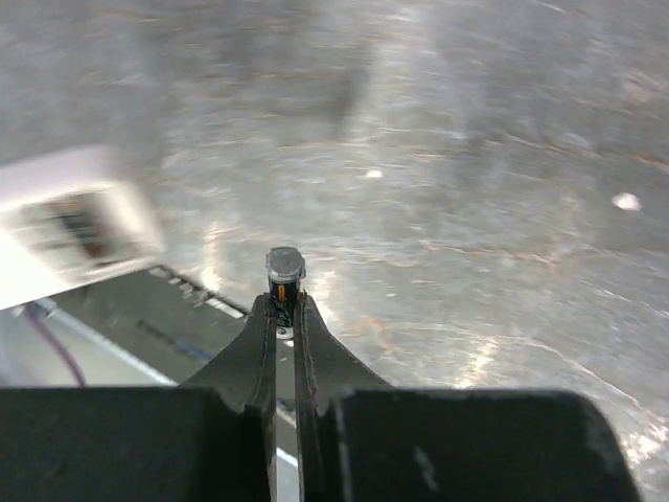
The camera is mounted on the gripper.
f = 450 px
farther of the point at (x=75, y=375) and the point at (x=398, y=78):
The point at (x=75, y=375).
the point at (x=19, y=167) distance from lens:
114 mm.
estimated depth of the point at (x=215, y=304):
307 mm.
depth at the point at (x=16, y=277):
132 mm.
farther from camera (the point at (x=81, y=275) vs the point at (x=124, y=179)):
The point at (x=81, y=275).
